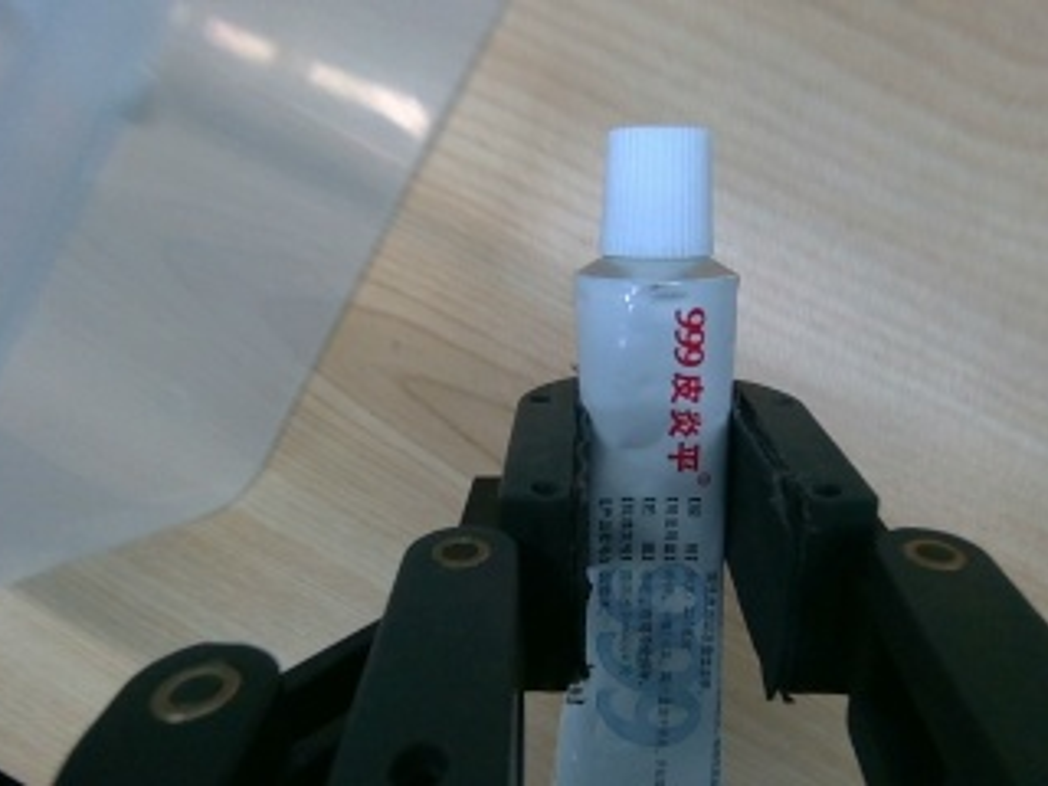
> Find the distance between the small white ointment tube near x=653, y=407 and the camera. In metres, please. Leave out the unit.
0.090
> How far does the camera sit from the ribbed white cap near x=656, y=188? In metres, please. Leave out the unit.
0.090
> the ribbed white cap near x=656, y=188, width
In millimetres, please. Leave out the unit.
14
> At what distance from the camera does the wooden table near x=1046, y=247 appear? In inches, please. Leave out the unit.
6.3
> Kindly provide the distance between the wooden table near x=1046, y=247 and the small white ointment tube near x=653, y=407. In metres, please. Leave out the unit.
0.123
